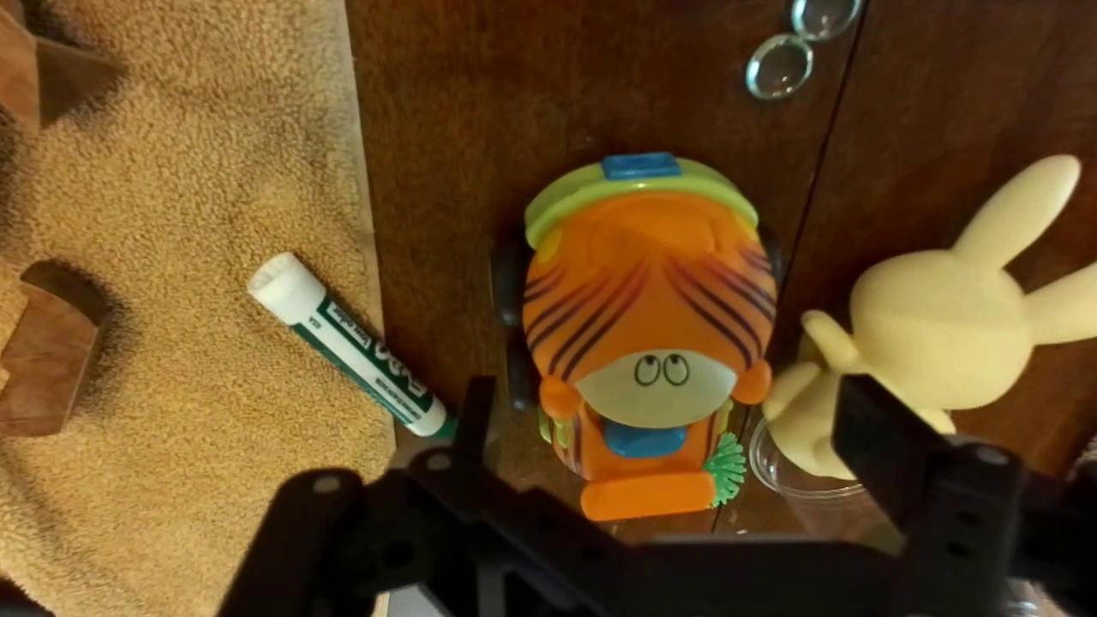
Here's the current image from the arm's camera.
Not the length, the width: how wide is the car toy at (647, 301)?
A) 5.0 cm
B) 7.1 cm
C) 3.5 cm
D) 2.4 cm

B

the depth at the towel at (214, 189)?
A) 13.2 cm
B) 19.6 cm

B

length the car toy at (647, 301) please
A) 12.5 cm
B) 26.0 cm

A

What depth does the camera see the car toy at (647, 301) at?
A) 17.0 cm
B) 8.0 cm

A

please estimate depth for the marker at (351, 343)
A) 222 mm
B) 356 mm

A

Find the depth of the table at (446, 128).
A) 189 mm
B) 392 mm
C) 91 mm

A

